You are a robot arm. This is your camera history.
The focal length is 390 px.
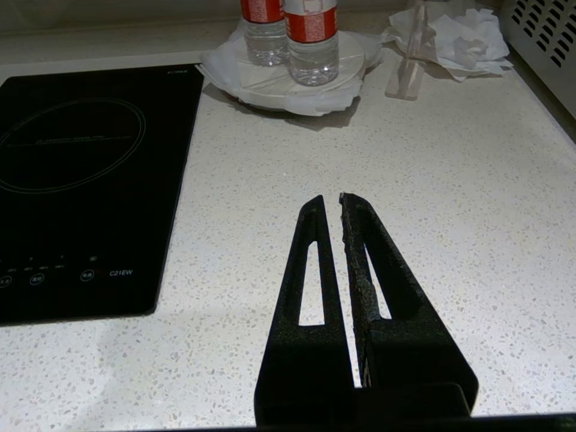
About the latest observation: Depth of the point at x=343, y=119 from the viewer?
About 0.500 m.
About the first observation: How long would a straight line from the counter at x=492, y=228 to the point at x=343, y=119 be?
About 0.230 m.
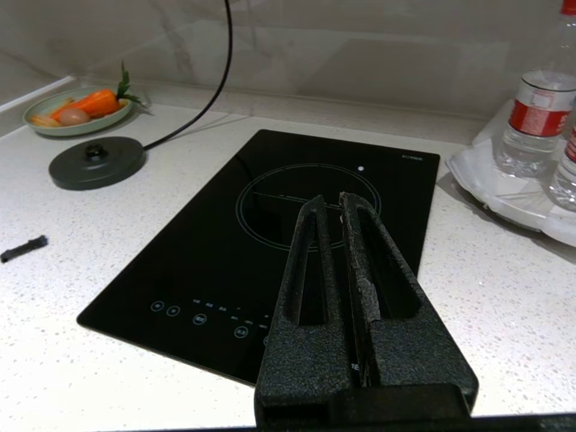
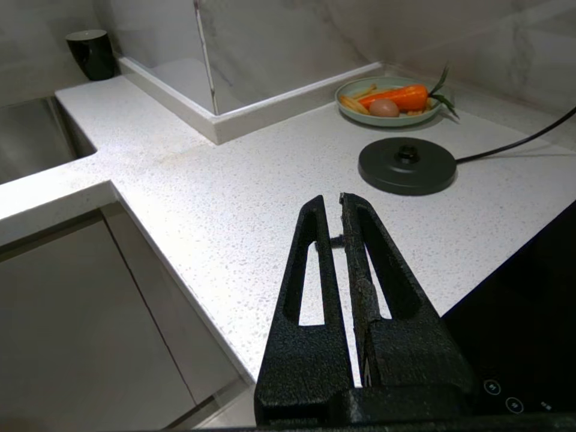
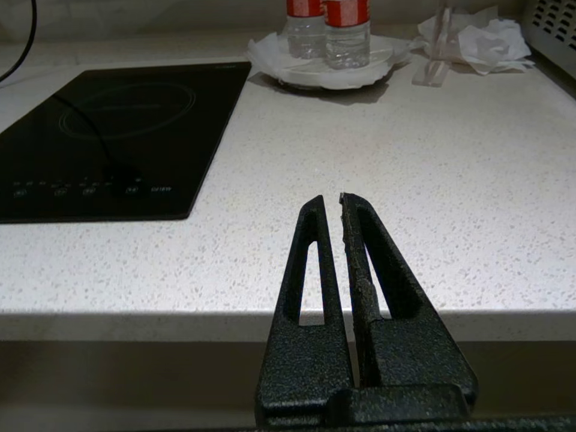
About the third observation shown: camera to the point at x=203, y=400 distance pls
About 1.089 m.
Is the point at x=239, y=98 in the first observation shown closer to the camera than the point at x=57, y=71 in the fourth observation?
Yes.
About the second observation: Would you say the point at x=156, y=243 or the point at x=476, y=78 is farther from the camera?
The point at x=476, y=78.
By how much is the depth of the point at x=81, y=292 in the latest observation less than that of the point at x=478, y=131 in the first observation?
0.156 m.
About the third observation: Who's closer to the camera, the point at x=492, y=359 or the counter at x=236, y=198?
The point at x=492, y=359.
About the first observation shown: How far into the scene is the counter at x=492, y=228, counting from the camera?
About 0.370 m.
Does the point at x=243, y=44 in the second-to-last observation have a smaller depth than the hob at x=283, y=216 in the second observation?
No.
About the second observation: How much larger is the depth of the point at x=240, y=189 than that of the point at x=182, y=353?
About 0.196 m.
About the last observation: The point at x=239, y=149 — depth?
About 0.460 m.
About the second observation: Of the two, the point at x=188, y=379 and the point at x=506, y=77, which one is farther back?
The point at x=506, y=77.
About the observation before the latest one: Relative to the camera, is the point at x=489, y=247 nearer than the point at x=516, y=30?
Yes.
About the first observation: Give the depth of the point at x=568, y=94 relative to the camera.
About 0.442 m.
